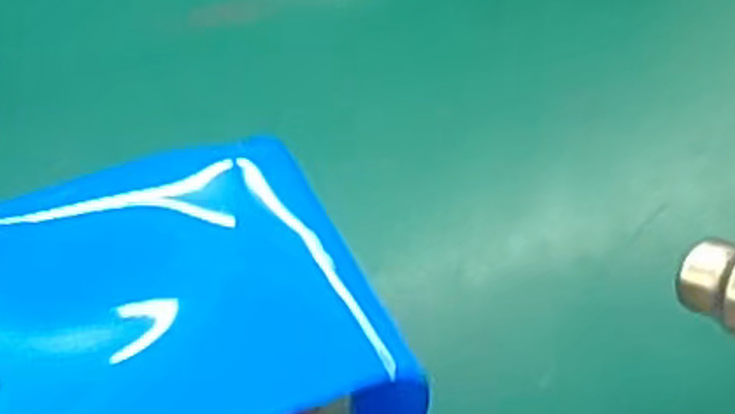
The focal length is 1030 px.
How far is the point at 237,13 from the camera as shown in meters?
0.629

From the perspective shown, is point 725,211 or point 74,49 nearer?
point 725,211

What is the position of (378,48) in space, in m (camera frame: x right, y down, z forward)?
(0.006, -0.095, 0.617)

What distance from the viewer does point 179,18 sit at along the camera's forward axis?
0.620 metres

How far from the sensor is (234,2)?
63.2 cm

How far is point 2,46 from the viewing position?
1.908 ft

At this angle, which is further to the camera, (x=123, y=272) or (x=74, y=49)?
(x=74, y=49)

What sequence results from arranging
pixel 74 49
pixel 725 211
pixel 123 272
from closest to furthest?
pixel 123 272 → pixel 725 211 → pixel 74 49

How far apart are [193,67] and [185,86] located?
1.4 centimetres

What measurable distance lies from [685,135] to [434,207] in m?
0.147

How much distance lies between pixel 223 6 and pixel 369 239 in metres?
0.204

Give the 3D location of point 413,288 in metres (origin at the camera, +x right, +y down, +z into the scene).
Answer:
(0.020, 0.038, 0.494)

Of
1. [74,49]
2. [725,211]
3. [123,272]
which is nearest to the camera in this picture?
[123,272]

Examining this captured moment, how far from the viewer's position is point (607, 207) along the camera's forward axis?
1.746 ft

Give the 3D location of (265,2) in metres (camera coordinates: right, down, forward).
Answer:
(-0.063, -0.128, 0.635)

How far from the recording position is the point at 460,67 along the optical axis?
0.606 m

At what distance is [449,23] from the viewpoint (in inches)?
24.55

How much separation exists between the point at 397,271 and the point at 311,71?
163mm

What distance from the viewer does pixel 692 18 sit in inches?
24.99

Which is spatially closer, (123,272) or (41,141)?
(123,272)

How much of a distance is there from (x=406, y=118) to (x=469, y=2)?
95 mm

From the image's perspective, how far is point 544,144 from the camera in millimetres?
568

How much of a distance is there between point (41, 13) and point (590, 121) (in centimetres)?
32.6
